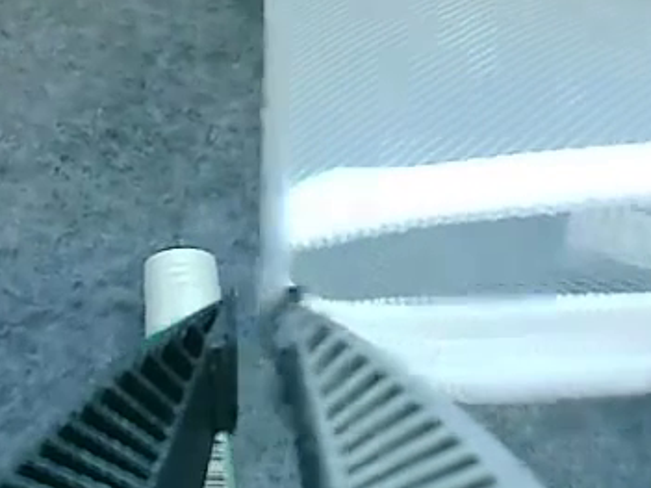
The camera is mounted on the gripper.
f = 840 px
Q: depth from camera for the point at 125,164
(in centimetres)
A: About 25.2 centimetres.
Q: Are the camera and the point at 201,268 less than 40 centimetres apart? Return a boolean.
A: True
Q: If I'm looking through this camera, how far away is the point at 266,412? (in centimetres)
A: About 22.0 centimetres.
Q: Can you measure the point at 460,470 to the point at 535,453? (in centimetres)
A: About 13.5 centimetres.
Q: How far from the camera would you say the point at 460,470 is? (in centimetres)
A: About 9.0 centimetres.
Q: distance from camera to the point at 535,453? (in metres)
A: About 0.216 metres.
